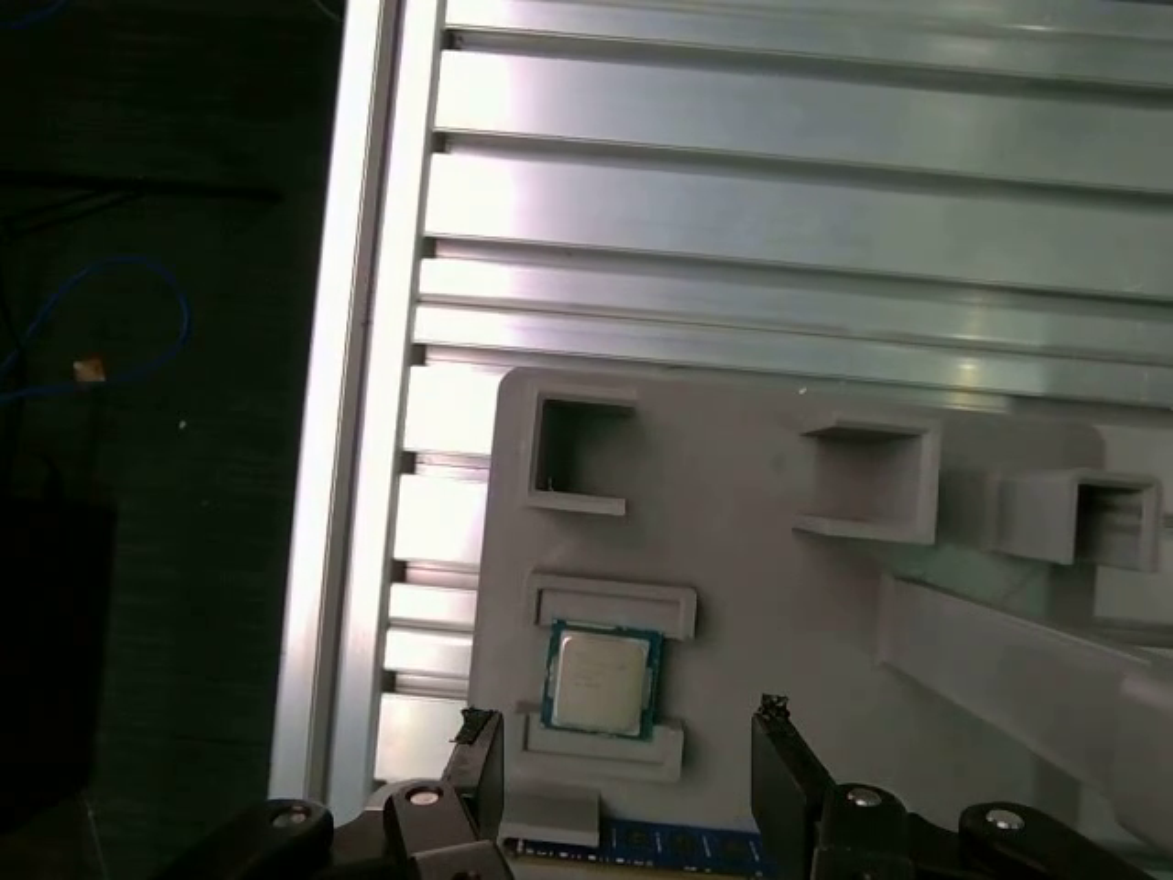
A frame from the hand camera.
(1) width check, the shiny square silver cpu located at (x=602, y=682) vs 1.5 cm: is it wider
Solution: Yes.
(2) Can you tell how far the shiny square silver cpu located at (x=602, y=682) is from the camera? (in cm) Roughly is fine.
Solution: The shiny square silver cpu located at (x=602, y=682) sits about 24 cm away.
